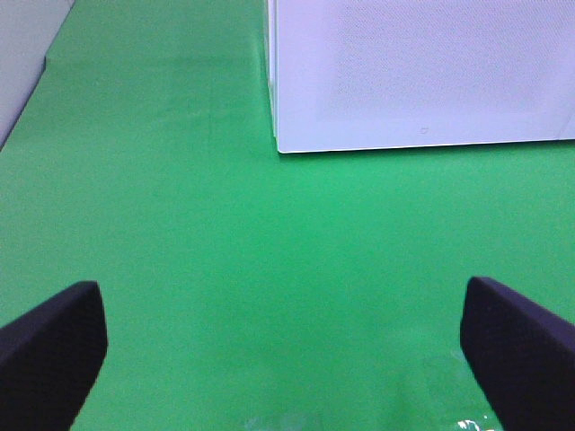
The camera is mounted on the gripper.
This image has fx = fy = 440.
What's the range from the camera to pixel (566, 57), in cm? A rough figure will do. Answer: 48 cm
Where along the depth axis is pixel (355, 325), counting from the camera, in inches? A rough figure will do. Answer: 16 in
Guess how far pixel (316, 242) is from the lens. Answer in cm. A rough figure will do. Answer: 47 cm
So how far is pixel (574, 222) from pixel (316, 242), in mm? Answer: 282 mm
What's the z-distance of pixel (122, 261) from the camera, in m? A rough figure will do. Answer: 0.46 m
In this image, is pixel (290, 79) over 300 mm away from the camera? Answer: yes
